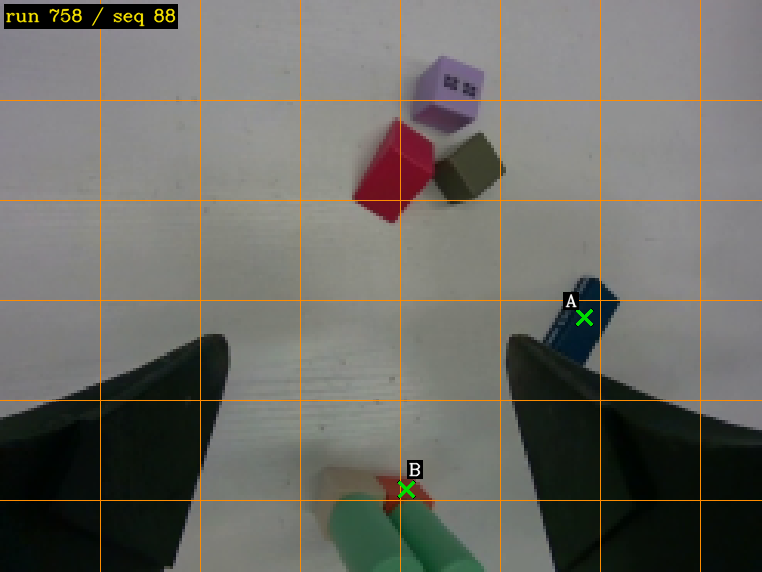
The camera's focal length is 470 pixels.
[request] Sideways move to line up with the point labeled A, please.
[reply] Right: 14.3 cm
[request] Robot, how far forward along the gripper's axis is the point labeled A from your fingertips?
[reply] 11.5 cm
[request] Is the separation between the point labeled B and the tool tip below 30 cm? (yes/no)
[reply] Yes
